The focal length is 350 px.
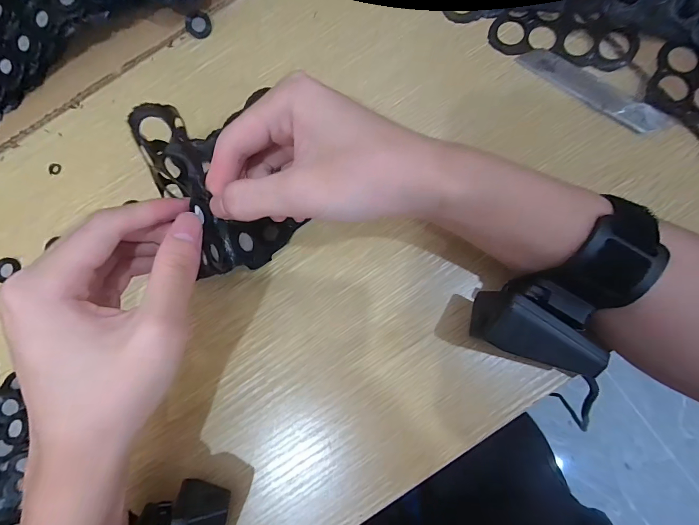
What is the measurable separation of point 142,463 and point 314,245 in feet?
0.595

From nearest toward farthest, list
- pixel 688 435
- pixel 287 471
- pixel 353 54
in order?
1. pixel 287 471
2. pixel 353 54
3. pixel 688 435

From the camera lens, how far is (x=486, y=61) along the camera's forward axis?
252mm

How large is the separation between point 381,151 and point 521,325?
112mm

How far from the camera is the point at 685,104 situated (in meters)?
0.231

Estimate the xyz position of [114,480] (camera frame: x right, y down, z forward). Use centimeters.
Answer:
(-10.5, 9.8, 15.6)

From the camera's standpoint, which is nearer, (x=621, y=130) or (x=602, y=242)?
(x=602, y=242)

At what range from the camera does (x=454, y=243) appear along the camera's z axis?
0.236m

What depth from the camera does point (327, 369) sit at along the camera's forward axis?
0.757 feet

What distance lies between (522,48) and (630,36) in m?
0.070

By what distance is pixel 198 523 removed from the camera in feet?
0.614

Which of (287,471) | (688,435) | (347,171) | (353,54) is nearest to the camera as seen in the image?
(347,171)

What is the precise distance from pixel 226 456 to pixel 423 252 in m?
0.186

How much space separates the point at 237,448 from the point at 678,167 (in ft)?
1.128

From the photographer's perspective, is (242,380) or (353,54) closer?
(242,380)

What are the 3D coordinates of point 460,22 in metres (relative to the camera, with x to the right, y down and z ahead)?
(0.083, -0.178, 0.258)

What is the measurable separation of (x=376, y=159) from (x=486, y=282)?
12.3 cm

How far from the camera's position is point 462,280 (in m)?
0.230

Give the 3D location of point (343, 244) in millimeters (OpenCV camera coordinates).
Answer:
(-4, -12, 240)

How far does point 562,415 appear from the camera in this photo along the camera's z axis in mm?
882

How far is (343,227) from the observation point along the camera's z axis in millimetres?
242

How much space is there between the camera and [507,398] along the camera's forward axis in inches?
8.60

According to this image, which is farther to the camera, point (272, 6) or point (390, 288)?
point (272, 6)
